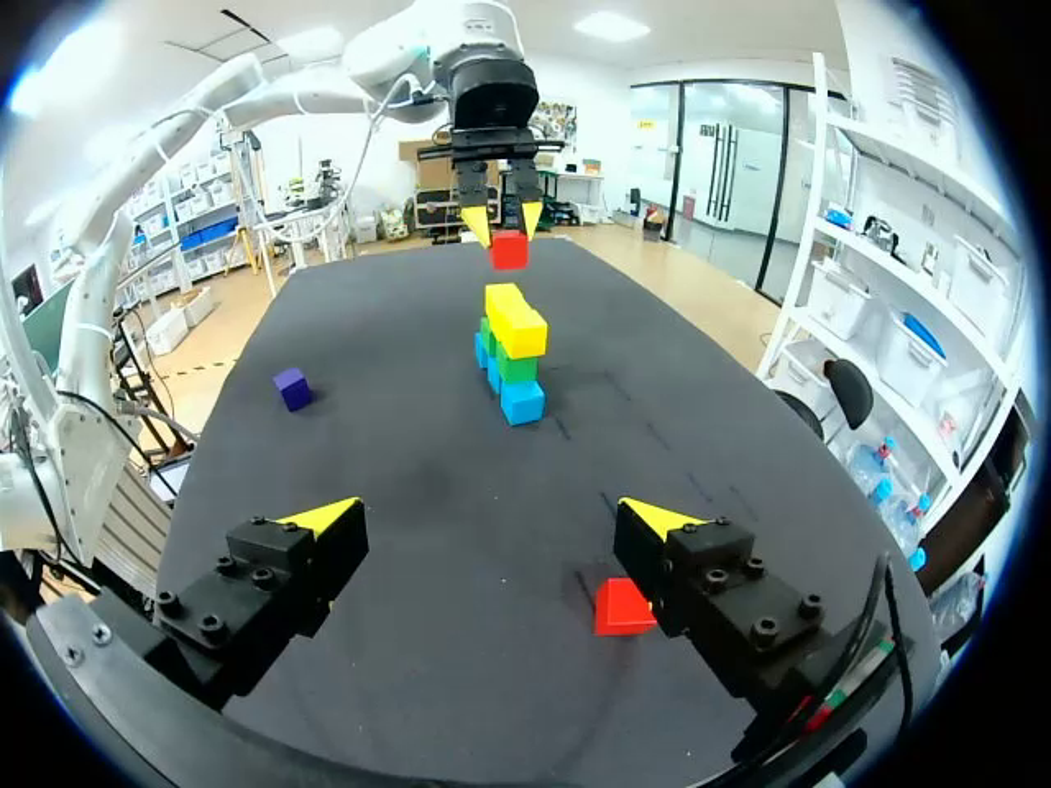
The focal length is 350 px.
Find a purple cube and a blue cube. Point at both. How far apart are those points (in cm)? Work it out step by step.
Purple cube: pixel (289, 381), depth ≈ 30.4 cm
Blue cube: pixel (519, 398), depth ≈ 29.6 cm
Difference in the image plane ≈ 23.0 cm
Depth difference = 30.4 − 29.6 = 0.8 cm
Straight-line distance = √(difference in the image plane² + depth difference²) = √(23.0² + 0.8²) = 23.0 cm
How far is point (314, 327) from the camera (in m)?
0.453
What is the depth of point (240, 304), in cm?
236.8
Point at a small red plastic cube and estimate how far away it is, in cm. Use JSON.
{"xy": [509, 250], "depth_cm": 28.2}
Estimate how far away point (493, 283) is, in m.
0.569
